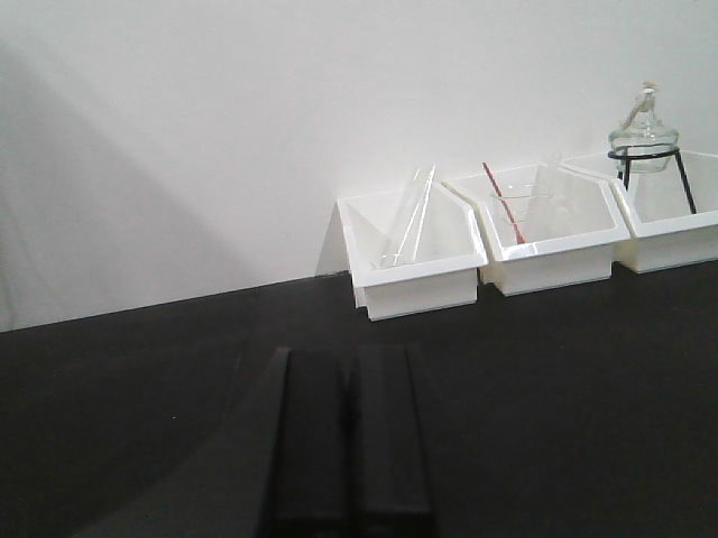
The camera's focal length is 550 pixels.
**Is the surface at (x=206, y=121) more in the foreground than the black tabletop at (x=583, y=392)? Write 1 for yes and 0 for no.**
0

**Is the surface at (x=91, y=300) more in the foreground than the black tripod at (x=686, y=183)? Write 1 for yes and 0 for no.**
0

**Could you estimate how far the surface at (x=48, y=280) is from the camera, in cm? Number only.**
82.6

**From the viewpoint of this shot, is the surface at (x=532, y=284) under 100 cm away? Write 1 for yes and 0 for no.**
1

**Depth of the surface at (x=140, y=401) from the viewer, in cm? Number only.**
56.5

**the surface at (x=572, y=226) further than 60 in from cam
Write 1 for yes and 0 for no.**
0

